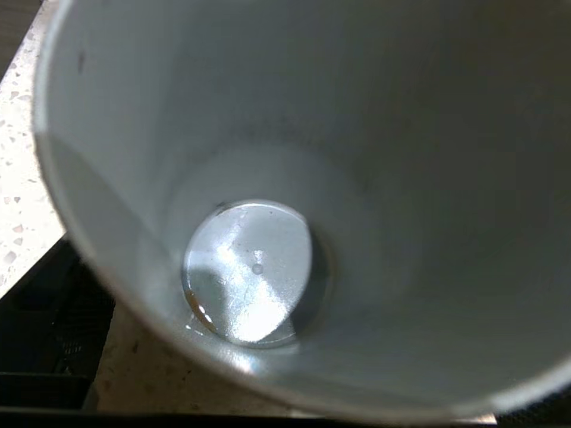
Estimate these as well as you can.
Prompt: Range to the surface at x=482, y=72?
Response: Around 7.4 centimeters.

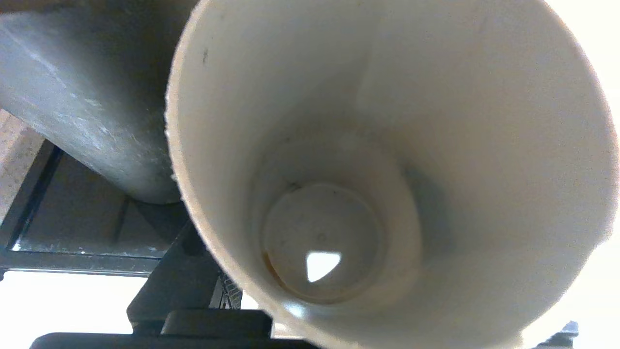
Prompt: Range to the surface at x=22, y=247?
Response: Around 14.6 centimeters.

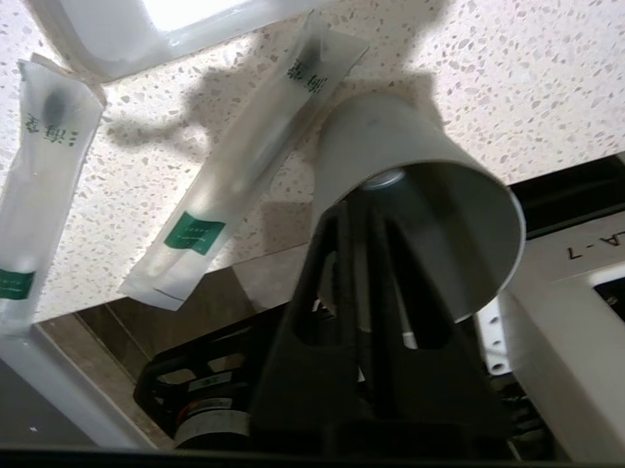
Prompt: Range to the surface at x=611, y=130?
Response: Around 24.2 centimeters.

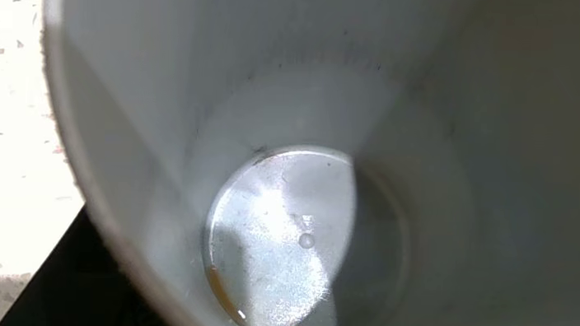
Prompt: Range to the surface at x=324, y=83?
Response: Around 12.8 centimeters.

